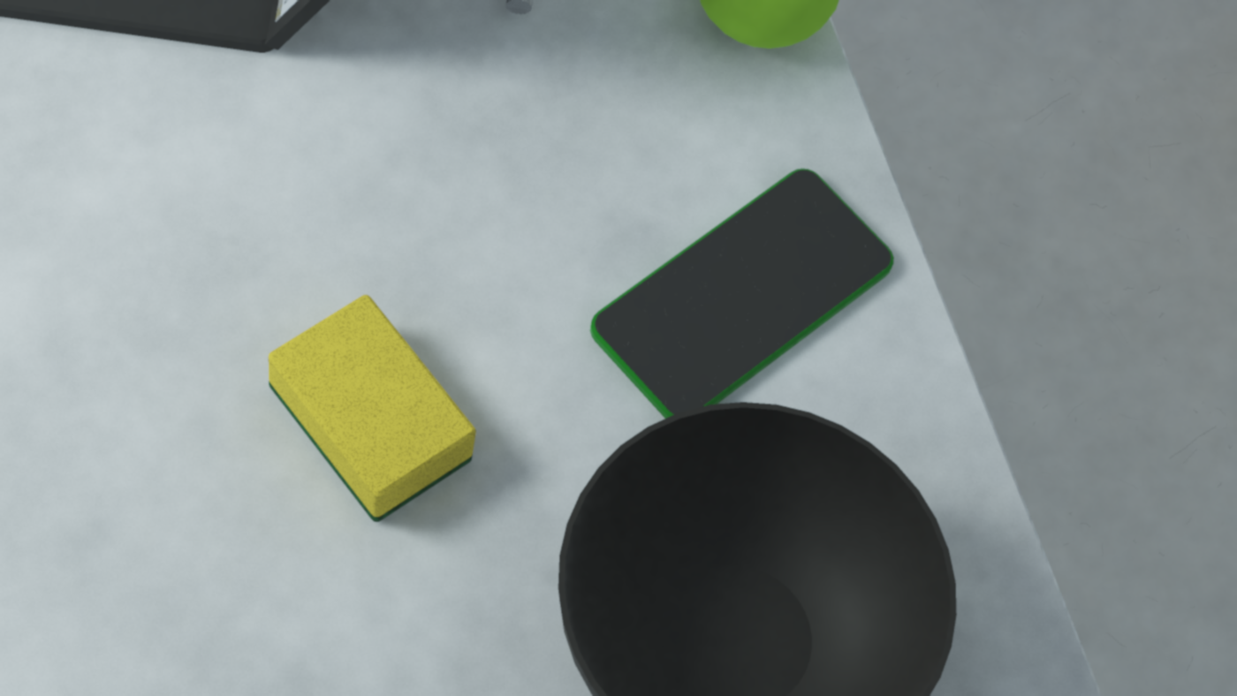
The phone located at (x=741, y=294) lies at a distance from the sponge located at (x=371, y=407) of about 21 cm.
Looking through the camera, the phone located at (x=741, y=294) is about 139 cm away.
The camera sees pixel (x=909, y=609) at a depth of 129 cm.
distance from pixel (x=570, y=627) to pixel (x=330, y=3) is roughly 41 cm
